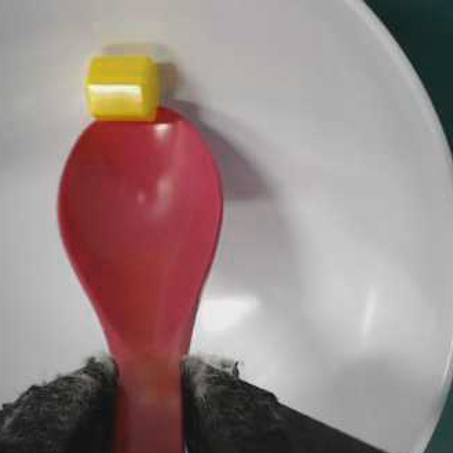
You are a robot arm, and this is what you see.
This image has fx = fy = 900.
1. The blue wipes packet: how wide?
Not found
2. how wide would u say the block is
Roughly 0.017 meters
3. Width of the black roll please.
Not found
